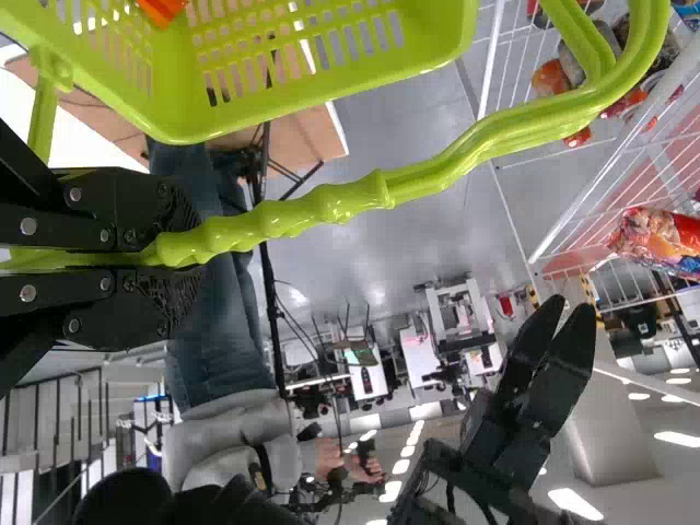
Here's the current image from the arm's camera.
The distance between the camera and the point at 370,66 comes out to 328 mm.
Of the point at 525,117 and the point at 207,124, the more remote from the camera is the point at 207,124.
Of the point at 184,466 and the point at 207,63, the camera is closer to the point at 207,63.
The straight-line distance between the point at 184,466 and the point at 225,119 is 951 mm.
